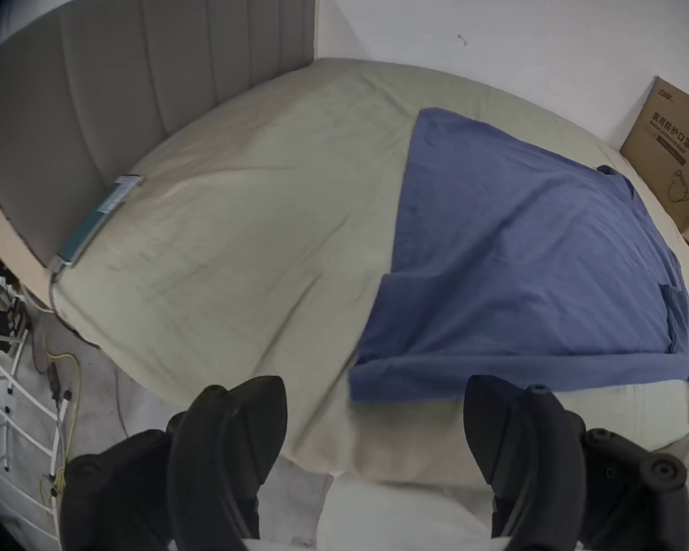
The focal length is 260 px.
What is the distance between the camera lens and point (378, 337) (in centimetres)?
17.3

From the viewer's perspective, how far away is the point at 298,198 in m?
0.257

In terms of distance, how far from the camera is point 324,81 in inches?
21.48

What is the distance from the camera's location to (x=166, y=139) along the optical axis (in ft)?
1.234

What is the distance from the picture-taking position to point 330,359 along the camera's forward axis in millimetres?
165

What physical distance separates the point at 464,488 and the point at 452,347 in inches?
3.96

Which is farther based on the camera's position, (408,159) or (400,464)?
(408,159)

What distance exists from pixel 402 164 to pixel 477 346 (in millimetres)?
237

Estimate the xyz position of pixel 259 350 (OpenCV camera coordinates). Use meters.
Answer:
(-0.059, 0.051, 0.166)

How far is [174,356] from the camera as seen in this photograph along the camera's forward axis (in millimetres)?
158

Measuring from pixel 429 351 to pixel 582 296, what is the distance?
0.191m

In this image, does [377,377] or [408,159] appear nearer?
[377,377]

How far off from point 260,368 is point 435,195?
24.3 cm

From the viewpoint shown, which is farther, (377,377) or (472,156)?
(472,156)

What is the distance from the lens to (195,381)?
15.0 centimetres

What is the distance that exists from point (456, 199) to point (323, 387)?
0.782ft

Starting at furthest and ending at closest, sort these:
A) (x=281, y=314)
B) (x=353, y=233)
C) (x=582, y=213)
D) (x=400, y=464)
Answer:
(x=582, y=213) > (x=353, y=233) > (x=281, y=314) > (x=400, y=464)

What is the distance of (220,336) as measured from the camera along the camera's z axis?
0.560 ft

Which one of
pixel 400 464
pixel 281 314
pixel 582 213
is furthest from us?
pixel 582 213

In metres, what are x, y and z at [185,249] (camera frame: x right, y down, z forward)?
(-0.152, -0.024, 0.216)

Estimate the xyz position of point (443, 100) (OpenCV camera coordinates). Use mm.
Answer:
(226, -424, 491)

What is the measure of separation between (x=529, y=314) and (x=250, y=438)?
0.716ft

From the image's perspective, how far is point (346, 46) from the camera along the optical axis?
2.546 ft
